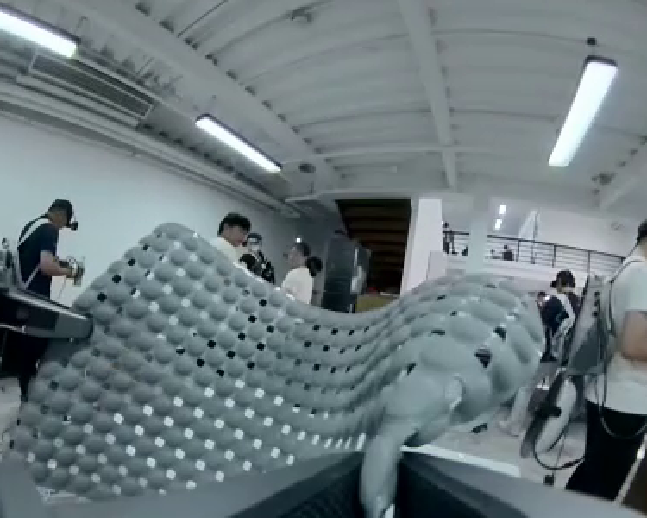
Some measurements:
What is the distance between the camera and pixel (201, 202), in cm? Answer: I'd estimate 369.7 centimetres.
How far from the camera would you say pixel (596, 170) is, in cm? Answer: It's roughly 177.2 centimetres from the lens.
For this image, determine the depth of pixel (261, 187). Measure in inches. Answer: 160.7 inches, roughly.
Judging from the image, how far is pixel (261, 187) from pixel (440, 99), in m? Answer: Best guess: 2.911 metres.
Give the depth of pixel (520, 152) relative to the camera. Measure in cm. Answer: Close to 212.1 centimetres.
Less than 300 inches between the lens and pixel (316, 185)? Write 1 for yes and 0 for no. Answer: 1
